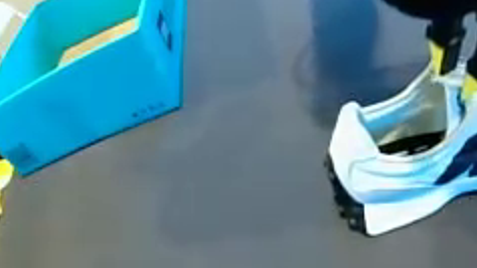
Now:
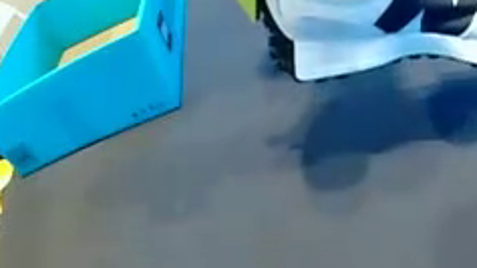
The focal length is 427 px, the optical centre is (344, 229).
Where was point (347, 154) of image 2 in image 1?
hidden
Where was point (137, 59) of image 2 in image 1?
[137, 59]
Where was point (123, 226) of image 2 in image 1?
[124, 226]
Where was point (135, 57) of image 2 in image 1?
[135, 57]
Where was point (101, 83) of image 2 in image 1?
[102, 83]
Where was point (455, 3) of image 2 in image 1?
moved
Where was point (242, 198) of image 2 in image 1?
[242, 198]
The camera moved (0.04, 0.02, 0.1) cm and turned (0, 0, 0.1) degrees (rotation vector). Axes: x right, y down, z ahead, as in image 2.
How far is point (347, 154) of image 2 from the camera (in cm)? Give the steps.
Same point in image 1: hidden, so can't triangulate
Depth by eye ~ 46.2 cm
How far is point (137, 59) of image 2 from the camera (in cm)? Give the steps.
Same point in image 1: (137, 59)
Lens distortion: too large to triangulate
Depth by eye ~ 45.6 cm
